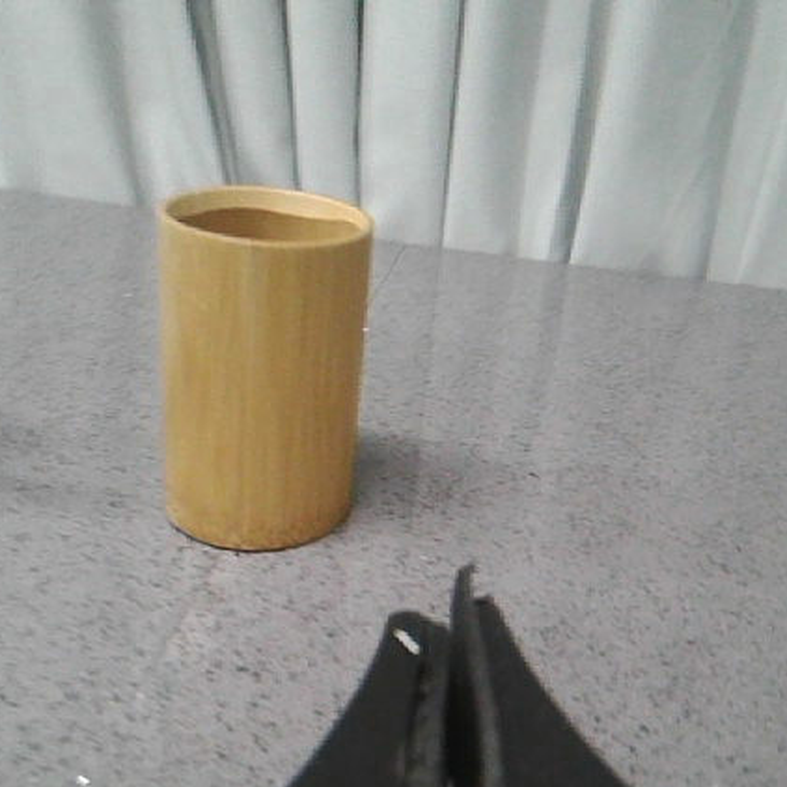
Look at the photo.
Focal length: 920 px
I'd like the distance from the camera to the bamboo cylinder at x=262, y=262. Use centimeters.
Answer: The depth of the bamboo cylinder at x=262, y=262 is 31.9 cm.
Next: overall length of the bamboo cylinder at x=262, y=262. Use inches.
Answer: Physically, the bamboo cylinder at x=262, y=262 is about 5.9 in in length.
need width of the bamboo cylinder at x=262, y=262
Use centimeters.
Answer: The bamboo cylinder at x=262, y=262 is roughly 7.6 cm across.
